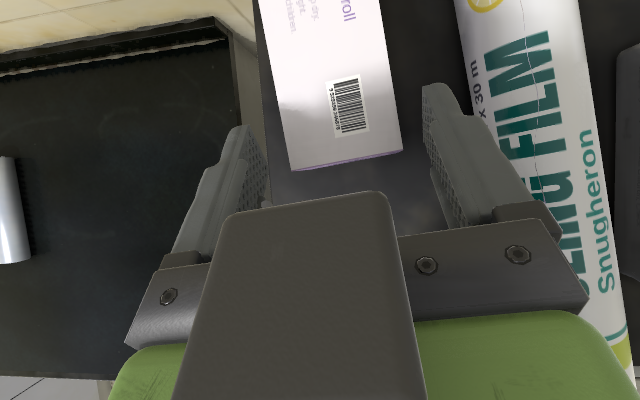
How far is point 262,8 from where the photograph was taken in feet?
0.53

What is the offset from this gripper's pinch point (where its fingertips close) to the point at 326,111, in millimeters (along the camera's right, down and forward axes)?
(-5, -12, 8)

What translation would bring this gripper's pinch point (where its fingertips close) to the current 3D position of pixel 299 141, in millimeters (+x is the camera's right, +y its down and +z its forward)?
(-19, 3, 12)

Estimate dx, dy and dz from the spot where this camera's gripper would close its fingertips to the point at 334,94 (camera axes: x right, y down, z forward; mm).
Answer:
(-1, -20, 7)

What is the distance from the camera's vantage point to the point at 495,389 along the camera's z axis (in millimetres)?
49

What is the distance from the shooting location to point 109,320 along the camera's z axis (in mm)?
578

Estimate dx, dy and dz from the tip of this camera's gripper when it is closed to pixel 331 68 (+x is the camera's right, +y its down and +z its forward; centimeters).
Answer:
(-0.3, -3.2, 0.6)

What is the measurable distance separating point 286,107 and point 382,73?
0.05 meters

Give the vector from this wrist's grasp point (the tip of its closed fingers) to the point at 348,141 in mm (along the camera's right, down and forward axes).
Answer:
(6, 3, 8)

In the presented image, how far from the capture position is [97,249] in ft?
1.85

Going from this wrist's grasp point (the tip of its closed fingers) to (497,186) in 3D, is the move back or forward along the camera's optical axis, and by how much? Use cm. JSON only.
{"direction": "back", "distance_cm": 6.5}

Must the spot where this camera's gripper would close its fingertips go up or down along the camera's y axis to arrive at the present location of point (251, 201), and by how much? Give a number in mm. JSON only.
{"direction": "down", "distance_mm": 34}

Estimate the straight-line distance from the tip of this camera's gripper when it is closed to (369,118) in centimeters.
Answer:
1.9

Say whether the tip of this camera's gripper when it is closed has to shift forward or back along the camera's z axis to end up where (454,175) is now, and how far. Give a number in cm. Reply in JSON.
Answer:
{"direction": "back", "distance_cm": 5.6}

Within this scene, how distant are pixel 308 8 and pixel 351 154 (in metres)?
0.07

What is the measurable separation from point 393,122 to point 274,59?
6.9cm

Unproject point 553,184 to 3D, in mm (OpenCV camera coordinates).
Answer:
(112, -7, 154)

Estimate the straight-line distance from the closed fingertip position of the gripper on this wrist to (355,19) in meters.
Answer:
0.06

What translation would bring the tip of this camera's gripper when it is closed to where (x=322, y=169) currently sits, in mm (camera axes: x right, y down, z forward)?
(-7, 12, 67)

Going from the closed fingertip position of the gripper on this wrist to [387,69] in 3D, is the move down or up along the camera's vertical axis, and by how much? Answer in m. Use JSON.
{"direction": "up", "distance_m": 0.030}
